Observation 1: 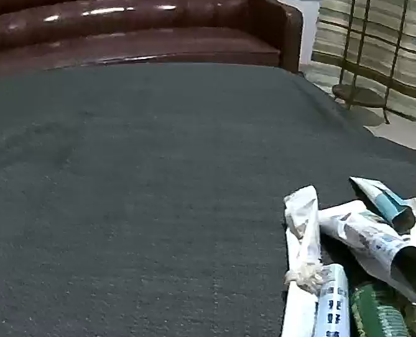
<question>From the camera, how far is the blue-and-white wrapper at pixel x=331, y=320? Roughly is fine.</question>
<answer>14 cm</answer>
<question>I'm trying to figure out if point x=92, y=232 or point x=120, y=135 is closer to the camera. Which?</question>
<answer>Point x=92, y=232</answer>
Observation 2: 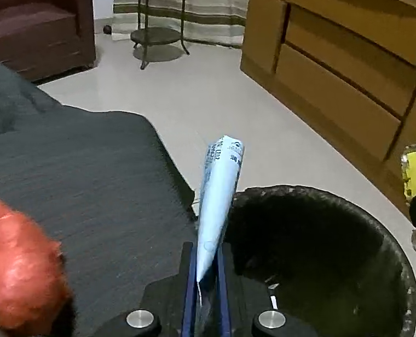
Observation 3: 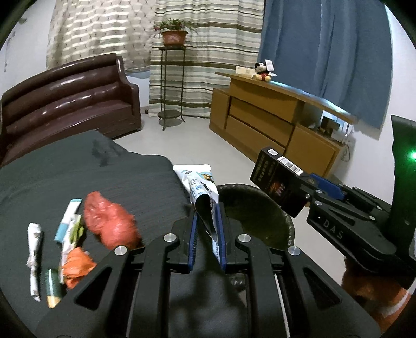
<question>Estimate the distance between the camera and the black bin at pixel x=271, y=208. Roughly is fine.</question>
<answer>34 cm</answer>
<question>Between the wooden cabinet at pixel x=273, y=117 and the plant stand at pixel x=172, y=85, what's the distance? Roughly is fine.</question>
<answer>133 cm</answer>
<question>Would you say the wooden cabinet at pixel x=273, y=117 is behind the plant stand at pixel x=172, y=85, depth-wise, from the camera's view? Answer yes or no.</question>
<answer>No</answer>
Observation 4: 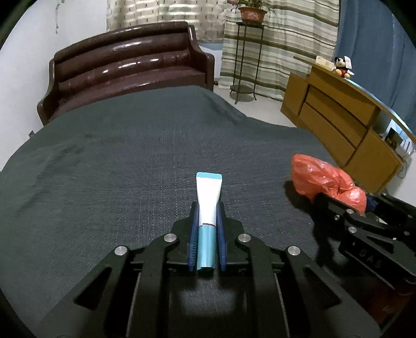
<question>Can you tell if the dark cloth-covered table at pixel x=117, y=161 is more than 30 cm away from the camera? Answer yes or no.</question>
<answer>No</answer>
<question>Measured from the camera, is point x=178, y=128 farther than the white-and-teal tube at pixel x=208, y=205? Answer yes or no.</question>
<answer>Yes</answer>
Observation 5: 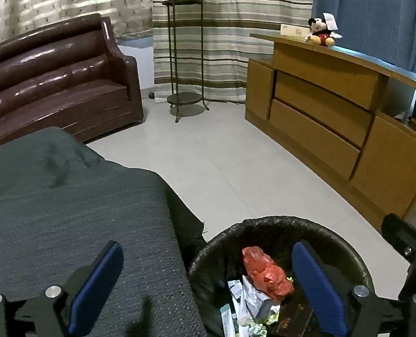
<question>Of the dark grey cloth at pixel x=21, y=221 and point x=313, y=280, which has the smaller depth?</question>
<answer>Point x=313, y=280</answer>
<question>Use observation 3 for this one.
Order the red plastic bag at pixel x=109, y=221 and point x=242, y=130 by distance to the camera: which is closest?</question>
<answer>The red plastic bag at pixel x=109, y=221</answer>
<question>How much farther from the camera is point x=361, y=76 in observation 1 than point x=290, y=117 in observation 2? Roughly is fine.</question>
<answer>54 cm</answer>
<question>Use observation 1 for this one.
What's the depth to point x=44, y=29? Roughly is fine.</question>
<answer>168 cm</answer>
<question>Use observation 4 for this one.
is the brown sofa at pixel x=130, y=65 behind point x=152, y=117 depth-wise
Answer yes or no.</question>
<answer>Yes</answer>
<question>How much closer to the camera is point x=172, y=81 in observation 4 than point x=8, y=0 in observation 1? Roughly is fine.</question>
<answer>33 cm</answer>
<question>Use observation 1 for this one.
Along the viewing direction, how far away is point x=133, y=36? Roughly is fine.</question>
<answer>176 cm</answer>
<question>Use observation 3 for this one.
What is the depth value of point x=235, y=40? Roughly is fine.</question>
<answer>134 cm</answer>
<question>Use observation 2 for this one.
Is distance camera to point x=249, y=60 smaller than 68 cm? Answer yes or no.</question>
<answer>No</answer>
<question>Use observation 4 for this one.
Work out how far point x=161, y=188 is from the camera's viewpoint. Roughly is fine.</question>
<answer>16 cm</answer>
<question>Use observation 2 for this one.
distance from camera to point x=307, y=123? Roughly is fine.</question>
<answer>135 cm</answer>
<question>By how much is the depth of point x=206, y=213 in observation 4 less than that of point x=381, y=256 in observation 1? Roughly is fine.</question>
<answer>3 cm</answer>
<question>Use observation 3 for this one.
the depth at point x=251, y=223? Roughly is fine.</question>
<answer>38 cm</answer>
